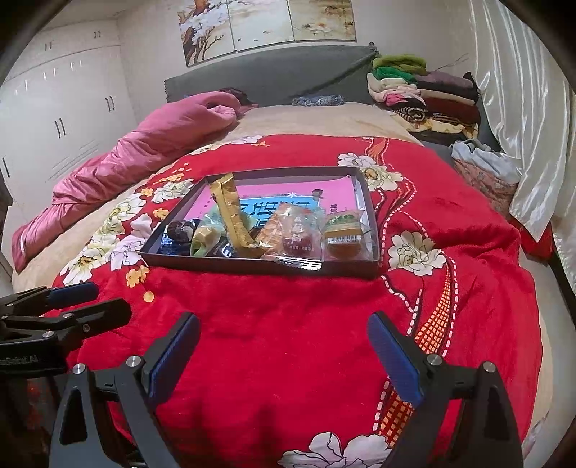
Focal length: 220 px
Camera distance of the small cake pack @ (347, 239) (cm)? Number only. 19
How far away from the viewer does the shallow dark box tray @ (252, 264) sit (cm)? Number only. 22
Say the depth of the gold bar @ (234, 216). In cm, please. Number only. 23
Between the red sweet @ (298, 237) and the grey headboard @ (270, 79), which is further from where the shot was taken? grey headboard
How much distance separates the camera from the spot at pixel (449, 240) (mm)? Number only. 234
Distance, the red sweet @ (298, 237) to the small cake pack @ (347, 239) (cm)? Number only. 5
